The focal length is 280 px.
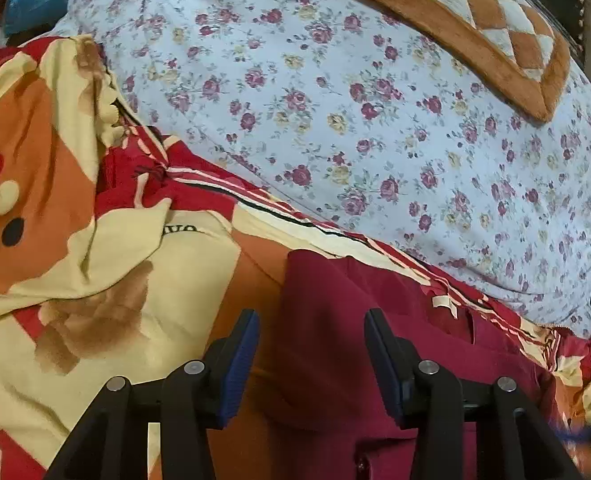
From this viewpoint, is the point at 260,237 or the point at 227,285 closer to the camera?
the point at 227,285

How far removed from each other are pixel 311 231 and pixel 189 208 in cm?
14.1

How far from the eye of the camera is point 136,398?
0.065 metres

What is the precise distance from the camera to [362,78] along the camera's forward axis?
302 millimetres

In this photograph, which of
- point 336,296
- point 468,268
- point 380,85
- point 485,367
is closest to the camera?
point 336,296

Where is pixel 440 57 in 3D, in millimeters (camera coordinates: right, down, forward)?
(197, -260, 283)

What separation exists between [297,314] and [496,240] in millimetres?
345

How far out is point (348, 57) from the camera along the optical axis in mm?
296

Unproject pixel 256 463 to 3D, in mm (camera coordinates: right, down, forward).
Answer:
(-26, 134, 124)

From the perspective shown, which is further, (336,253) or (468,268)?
(468,268)

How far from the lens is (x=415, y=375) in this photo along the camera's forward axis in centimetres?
7.6

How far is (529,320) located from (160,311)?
637 millimetres

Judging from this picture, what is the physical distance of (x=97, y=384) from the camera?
117 millimetres

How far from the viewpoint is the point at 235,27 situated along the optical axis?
29.0 cm

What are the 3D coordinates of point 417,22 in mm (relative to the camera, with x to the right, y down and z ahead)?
(158, -298, 256)

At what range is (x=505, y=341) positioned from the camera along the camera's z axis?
28.8 centimetres

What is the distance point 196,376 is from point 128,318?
11.5 centimetres

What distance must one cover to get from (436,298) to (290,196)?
8.89 inches

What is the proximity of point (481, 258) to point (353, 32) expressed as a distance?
1.225ft

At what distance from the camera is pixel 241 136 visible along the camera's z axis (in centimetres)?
31.3

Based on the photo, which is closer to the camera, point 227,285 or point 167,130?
point 227,285

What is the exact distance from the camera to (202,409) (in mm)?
64

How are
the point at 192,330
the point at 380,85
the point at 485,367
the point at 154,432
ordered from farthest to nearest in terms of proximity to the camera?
the point at 380,85, the point at 485,367, the point at 192,330, the point at 154,432
